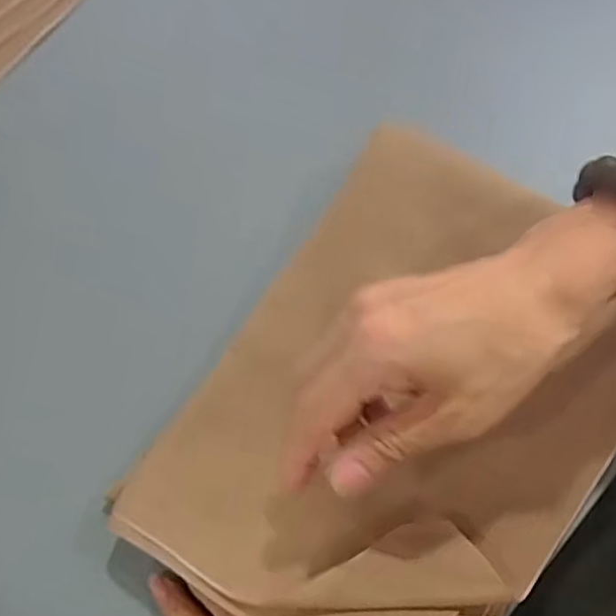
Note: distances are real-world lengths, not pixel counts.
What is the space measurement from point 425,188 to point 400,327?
0.568 feet

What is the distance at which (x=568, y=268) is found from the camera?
0.882ft

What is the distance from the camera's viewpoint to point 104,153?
610 mm

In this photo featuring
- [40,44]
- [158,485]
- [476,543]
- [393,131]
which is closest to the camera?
[476,543]

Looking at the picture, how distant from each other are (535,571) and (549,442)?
0.238 ft

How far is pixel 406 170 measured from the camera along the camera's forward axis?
0.43 metres

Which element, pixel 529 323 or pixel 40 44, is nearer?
pixel 529 323

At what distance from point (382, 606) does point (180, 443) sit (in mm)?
142

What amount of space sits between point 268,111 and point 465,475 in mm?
406

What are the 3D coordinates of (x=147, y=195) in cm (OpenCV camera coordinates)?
(-11.9, -8.2, 61.9)

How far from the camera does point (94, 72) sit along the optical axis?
603 millimetres

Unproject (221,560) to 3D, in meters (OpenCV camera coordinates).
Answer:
(-0.043, 0.129, 0.348)

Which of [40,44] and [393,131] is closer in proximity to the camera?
[393,131]

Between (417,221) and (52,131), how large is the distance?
1.013ft

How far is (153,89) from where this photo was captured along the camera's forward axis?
0.62 meters

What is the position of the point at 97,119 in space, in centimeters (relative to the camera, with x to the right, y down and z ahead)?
(-14.8, -13.4, 60.5)

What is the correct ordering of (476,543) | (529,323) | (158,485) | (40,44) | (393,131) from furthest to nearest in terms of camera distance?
(40,44) → (393,131) → (158,485) → (476,543) → (529,323)

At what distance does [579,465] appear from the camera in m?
0.35

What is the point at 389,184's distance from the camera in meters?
0.42

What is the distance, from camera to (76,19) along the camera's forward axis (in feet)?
1.96

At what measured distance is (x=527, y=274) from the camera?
0.28 m

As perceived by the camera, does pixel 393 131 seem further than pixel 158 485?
Yes

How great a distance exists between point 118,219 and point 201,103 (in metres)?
0.12
